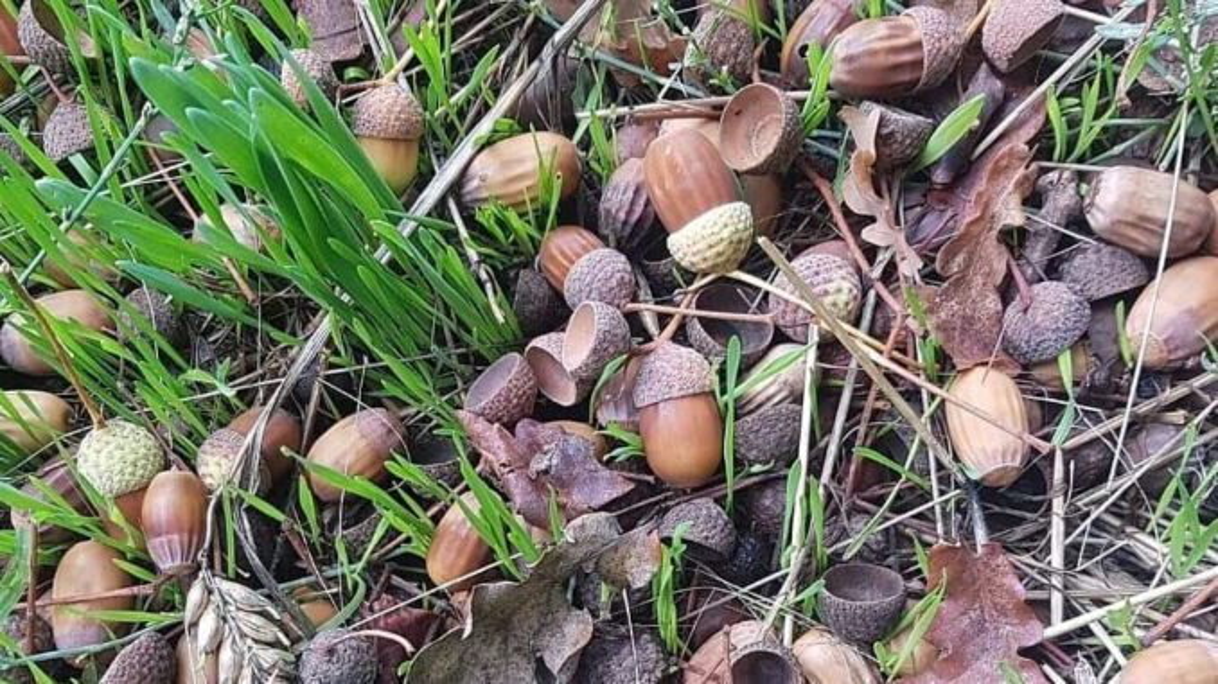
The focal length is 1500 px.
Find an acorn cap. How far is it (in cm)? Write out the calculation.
Pixel: (1044, 324)
Edge pixels: (1005, 349), (1082, 298)
Size in pixels = √((1082 − 1005)² + (349 − 298)²) = 92 px
Actual size ≈ 1.8 cm
Distance = focal length × actual size ÷ size in pixels = 1500 × 1.8 ÷ 92 = 29.3 cm
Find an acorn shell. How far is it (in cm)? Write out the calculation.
Pixel: (521, 171)
Edge pixels: (460, 189), (577, 155)
Size in pixels = √((577 − 460)² + (189 − 155)²) = 122 px
Actual size ≈ 2.6 cm
Distance = focal length × actual size ÷ size in pixels = 1500 × 2.6 ÷ 122 = 32.0 cm
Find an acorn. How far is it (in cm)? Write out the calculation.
Pixel: (679, 415)
Edge pixels: (667, 343), (690, 485)
Size in pixels = √((690 − 667)² + (485 − 343)²) = 144 px
Actual size ≈ 2.8 cm
Distance = focal length × actual size ÷ size in pixels = 1500 × 2.8 ÷ 144 = 29.2 cm
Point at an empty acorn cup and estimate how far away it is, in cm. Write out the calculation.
Pixel: (760, 130)
Edge pixels: (753, 173), (767, 85)
Size in pixels = √((767 − 753)² + (173 − 85)²) = 89 px
Actual size ≈ 1.8 cm
Distance = focal length × actual size ÷ size in pixels = 1500 × 1.8 ÷ 89 = 30.3 cm
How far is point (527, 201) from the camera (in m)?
0.315
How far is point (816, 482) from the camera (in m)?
0.281
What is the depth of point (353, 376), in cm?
31.5
